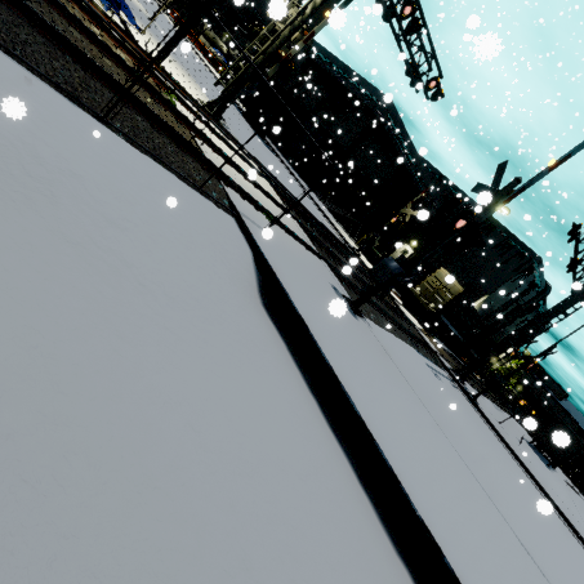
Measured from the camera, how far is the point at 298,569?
3440mm

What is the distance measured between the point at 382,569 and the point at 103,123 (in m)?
6.45

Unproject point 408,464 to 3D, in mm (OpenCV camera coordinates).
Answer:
(1577, 2380, 6029)

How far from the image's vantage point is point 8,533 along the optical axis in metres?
1.88

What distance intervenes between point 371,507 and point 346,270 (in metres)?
3.94

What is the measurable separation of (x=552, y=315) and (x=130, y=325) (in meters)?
26.2

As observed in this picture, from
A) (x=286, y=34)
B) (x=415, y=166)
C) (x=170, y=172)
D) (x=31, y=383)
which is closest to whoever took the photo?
(x=31, y=383)

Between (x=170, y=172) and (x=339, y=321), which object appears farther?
(x=339, y=321)

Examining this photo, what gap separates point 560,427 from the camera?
3931cm

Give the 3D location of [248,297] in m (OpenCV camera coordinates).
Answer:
(-0.75, 0.07, 6.77)

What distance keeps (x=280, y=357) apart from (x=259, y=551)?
310 centimetres

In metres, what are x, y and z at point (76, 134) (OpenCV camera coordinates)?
(-2.54, -1.86, 4.57)

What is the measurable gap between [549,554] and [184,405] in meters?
13.0

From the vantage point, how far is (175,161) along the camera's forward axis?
7.05 metres

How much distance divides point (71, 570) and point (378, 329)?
44.0ft

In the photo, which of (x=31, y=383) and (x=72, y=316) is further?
(x=72, y=316)

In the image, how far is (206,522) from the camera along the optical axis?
9.60 ft

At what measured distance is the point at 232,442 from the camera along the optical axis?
3788 millimetres

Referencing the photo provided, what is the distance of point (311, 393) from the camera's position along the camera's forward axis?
6.20m

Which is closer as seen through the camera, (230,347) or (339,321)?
(230,347)

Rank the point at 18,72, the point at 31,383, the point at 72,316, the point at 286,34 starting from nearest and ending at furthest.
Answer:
the point at 31,383 → the point at 72,316 → the point at 18,72 → the point at 286,34

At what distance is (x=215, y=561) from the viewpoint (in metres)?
2.78

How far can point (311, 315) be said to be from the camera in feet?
23.8
